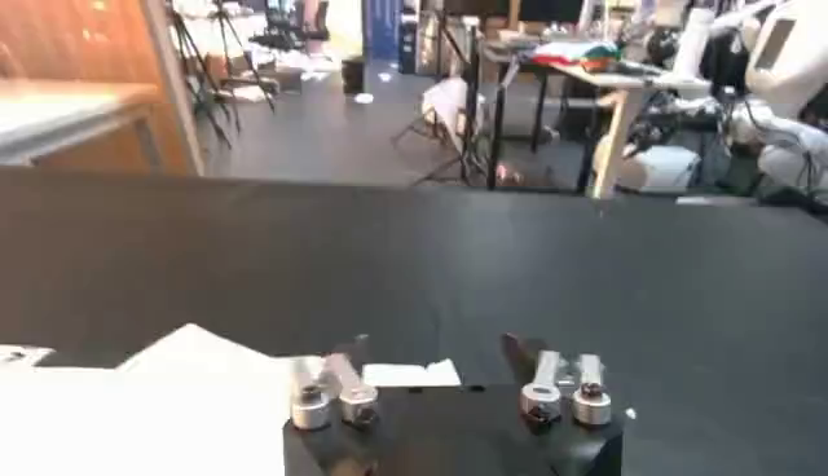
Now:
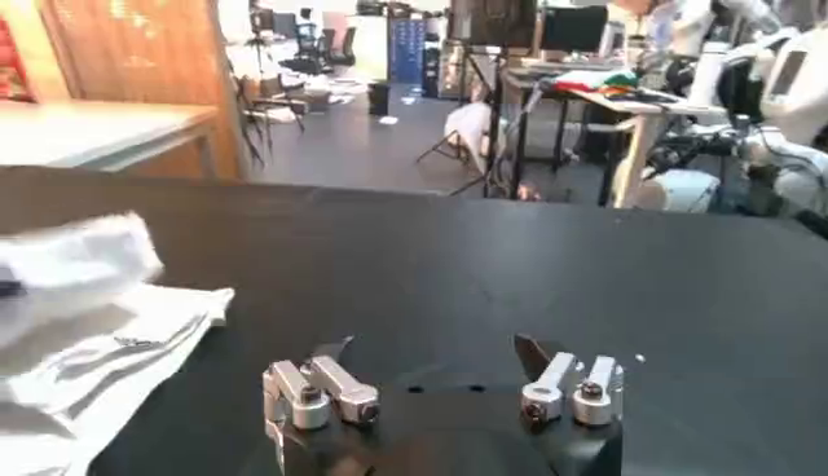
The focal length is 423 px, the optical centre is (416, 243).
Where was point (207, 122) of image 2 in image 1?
[145, 103]
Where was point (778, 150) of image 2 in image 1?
[764, 125]
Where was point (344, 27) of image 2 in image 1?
[317, 1]
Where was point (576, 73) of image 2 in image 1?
[555, 45]
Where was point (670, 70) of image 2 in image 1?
[652, 41]
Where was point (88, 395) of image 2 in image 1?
out of view
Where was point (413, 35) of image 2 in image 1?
[389, 8]
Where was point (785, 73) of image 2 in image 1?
[771, 43]
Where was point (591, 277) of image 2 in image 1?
[568, 291]
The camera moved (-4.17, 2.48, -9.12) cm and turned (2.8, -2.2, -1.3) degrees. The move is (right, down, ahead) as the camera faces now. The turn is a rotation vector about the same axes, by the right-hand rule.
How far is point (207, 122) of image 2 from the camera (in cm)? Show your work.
Same point in image 1: (145, 103)
Lens distortion: small
With the camera's turn undone = (145, 103) rotated by (-2.8, 2.2, 1.3) degrees = (174, 123)
Parallax in x = 174 - 207 = -33 px
Pixels from centre = 174 - 416 = -242 px
Depth = (focal length * move right - pixels from centre * move ahead) / parallax = (423 * (-4.17) - (-242) * (-9.12)) / (-33) = (-1763.91 - 2207.04) / (-33) = -3970.95 / (-33) = 120.3 cm
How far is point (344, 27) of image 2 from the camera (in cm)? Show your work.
Same point in image 1: (317, 1)
Lens distortion: small
With the camera's turn undone = (317, 1) rotated by (-2.8, 2.2, 1.3) degrees = (341, 28)
Parallax in x = 341 - 344 = -3 px, too small to triangulate
Depth ≈ 549.9 cm
